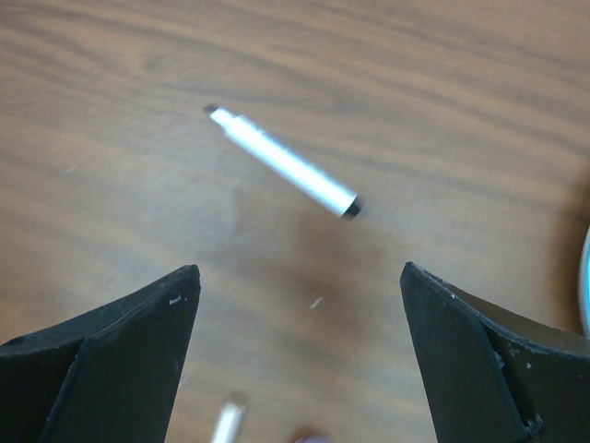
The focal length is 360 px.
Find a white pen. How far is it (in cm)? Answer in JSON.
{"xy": [312, 180], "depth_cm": 21.9}
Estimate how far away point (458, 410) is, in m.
0.094
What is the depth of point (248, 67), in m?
0.223
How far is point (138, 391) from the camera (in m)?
0.094
